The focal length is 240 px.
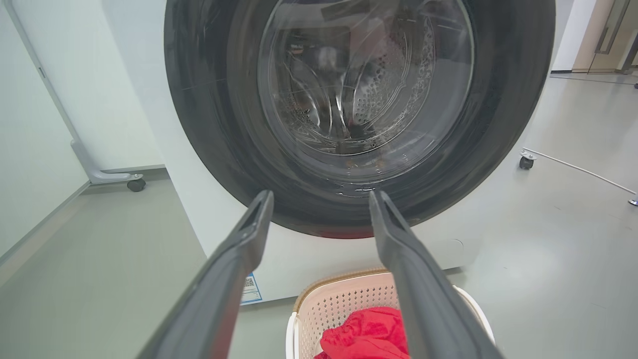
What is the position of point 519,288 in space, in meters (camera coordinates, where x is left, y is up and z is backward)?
(-0.521, -0.253, -0.615)

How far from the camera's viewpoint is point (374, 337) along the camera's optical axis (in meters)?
0.429

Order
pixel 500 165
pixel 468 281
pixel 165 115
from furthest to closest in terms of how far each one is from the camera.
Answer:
pixel 468 281
pixel 500 165
pixel 165 115

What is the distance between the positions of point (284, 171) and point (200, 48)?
190 millimetres

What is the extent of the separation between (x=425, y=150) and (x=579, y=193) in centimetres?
103.1

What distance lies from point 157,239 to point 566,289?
4.015 ft

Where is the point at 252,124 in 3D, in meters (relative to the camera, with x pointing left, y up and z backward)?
(0.094, 0.095, -0.339)

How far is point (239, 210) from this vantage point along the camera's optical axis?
0.419 metres

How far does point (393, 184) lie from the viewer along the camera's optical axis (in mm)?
422

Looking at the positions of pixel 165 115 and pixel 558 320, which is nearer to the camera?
pixel 165 115

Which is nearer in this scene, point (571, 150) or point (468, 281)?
point (468, 281)

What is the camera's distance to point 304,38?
30.9 centimetres

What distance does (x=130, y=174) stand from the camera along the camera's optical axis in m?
1.137

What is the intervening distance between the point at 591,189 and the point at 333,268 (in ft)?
3.974

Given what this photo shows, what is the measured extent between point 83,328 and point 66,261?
10.78 inches

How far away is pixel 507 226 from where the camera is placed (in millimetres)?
810

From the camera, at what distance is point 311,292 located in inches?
17.94

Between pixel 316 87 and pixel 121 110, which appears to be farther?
pixel 121 110

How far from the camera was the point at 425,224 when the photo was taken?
503 millimetres

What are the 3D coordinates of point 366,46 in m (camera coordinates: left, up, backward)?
(-0.064, 0.203, -0.333)

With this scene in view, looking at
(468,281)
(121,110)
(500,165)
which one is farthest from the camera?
(121,110)

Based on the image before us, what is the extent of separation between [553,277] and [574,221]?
345 mm

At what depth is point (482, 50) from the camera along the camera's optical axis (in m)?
0.324
